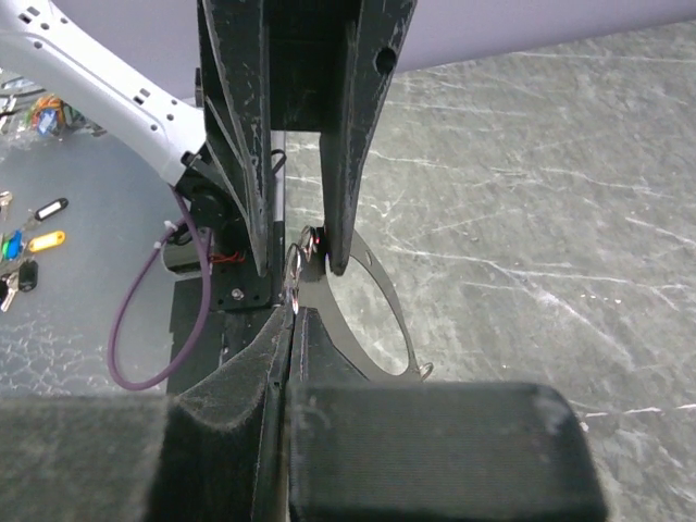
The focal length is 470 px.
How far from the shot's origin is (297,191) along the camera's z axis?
59.2 cm

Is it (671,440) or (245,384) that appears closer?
(245,384)

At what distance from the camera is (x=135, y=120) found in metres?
0.40

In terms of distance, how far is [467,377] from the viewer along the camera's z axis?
1.434ft

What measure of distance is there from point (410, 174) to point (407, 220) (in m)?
0.07

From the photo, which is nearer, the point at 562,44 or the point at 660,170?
the point at 660,170

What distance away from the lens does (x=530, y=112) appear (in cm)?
61.1

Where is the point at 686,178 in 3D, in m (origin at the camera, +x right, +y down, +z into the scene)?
(0.362, -0.088, 0.525)

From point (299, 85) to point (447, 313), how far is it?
1.061 feet

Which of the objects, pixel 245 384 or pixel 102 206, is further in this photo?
pixel 102 206

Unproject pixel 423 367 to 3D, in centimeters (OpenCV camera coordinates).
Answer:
(7.0, 9.9, 44.8)

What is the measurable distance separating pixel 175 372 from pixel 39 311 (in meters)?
0.21

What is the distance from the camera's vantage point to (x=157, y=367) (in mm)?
477

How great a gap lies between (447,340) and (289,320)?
355 millimetres

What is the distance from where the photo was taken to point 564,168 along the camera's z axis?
55.4cm

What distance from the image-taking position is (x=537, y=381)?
0.43 m

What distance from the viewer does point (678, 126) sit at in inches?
22.28

